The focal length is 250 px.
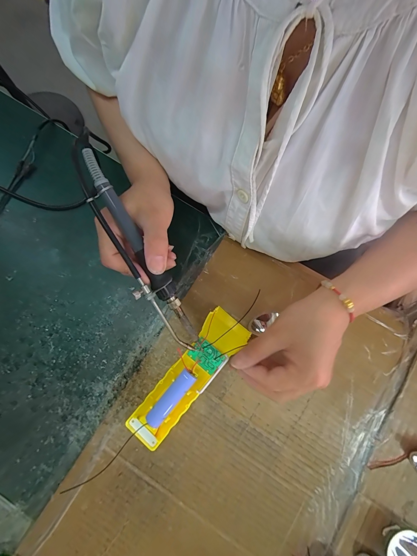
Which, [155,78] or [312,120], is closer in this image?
[312,120]

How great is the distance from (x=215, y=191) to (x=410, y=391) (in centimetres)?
30.2

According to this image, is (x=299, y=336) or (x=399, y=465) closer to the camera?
(x=299, y=336)

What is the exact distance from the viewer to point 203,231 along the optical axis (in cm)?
33.5

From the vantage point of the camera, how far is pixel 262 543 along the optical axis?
0.262 m

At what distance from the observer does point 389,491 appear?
0.265 m

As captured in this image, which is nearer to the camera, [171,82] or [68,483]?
[171,82]

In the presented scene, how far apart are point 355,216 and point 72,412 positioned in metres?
0.346

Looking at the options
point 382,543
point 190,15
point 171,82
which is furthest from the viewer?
point 382,543

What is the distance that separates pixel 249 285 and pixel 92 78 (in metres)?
0.276

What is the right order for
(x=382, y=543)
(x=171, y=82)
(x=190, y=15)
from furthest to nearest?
1. (x=382, y=543)
2. (x=171, y=82)
3. (x=190, y=15)

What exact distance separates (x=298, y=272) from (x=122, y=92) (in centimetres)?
26.1

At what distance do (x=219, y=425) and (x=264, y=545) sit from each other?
0.395 feet

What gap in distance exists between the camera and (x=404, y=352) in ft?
0.969

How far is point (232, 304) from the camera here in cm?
31.4

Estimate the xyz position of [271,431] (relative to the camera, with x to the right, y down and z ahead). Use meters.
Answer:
(0.071, 0.171, 0.284)

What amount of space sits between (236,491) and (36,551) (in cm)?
20.1

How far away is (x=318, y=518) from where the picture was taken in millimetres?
266

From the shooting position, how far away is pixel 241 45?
16.1 centimetres

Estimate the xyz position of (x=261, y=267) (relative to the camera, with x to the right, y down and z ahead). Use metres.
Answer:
(0.067, -0.014, 0.324)

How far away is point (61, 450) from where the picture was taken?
27.4cm

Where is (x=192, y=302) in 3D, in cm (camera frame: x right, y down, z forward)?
(-2.0, 3.0, 31.2)

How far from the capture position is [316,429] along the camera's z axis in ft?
0.931
